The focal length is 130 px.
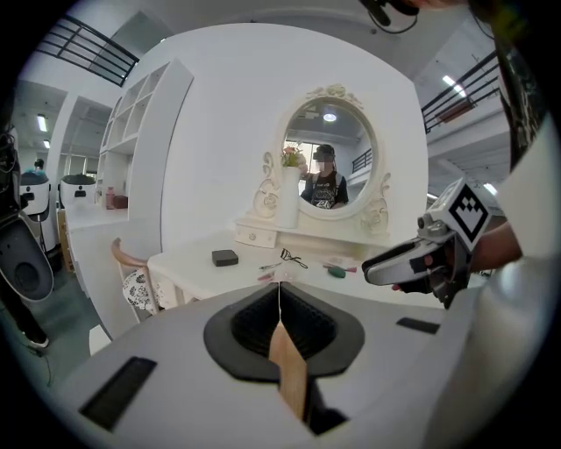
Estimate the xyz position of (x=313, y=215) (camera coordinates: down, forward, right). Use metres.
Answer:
(-0.028, 0.588, 0.154)

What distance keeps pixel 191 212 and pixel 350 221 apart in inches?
34.36

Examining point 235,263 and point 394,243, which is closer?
point 235,263

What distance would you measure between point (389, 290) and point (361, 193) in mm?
443

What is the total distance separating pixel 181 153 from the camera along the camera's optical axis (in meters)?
0.683

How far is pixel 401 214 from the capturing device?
0.542 meters

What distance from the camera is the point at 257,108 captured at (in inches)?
22.91

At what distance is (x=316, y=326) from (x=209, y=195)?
76.8cm

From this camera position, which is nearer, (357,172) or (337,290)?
(337,290)

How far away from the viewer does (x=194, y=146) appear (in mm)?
665

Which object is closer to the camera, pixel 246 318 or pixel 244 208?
pixel 246 318

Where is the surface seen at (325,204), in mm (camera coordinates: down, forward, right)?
(-79, 601, 219)

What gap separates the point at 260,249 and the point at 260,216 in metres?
0.182

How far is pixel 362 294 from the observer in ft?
0.884

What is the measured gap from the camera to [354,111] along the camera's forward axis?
51.4 cm

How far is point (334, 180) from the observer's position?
1.943 ft

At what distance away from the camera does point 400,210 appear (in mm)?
541

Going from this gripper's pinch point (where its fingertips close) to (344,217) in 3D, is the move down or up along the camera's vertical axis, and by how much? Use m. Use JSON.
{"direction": "up", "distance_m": 0.069}

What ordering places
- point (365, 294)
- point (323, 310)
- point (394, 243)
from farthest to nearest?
point (394, 243) → point (365, 294) → point (323, 310)

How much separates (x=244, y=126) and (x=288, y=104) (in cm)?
26.2

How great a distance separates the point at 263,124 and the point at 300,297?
0.752m

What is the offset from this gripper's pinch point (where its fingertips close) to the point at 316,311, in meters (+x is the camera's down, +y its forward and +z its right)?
(-0.001, -0.044, 0.014)

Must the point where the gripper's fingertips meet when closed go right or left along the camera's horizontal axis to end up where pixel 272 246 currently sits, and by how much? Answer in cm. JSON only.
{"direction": "left", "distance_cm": 3.6}

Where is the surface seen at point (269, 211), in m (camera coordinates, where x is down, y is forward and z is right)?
(-0.044, 0.603, -0.045)

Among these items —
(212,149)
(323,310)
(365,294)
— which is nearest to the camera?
(323,310)

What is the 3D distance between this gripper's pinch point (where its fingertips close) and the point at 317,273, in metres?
0.291

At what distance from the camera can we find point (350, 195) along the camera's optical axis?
586 millimetres
